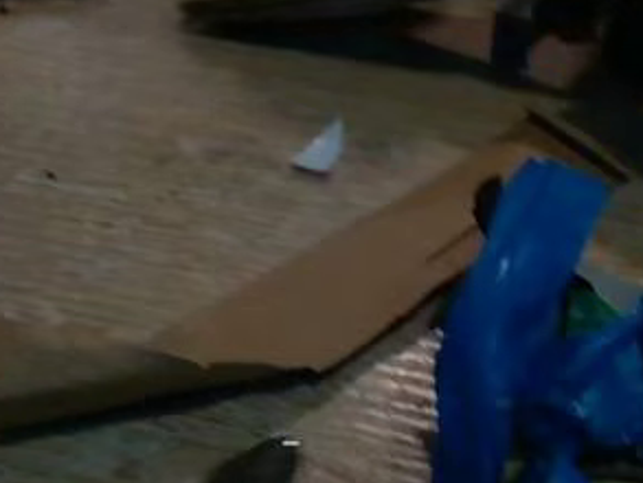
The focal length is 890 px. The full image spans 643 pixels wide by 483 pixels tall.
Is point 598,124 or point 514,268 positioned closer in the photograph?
point 514,268

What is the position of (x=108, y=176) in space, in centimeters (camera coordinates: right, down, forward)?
(-4.2, -1.2, 18.6)

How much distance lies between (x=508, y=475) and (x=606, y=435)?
1.4 cm

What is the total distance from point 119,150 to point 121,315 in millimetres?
51

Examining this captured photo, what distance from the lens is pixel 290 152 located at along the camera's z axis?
0.638ft

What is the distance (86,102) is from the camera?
208mm

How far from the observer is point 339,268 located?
160 mm

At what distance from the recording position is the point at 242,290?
15.6 cm

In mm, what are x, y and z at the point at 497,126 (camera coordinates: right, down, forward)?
(40, -26, 204)

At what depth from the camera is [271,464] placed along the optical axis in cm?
10.8

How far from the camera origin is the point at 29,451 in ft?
0.432

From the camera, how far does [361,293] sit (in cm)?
15.4

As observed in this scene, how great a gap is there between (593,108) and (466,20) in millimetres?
51

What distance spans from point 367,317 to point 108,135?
0.263 feet

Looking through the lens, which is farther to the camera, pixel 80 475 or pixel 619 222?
pixel 619 222

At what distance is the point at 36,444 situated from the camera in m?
0.133

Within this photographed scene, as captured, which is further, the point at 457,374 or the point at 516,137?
the point at 516,137

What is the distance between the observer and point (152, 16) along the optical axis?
9.54 inches

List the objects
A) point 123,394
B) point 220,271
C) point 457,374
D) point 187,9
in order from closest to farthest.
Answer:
point 457,374, point 123,394, point 220,271, point 187,9

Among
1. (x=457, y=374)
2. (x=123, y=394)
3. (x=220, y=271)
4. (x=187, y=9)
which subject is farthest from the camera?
(x=187, y=9)

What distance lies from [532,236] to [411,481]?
0.040 meters

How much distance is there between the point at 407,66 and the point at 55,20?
8.9 cm

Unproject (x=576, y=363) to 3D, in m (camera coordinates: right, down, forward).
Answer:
(0.033, 0.016, 0.113)
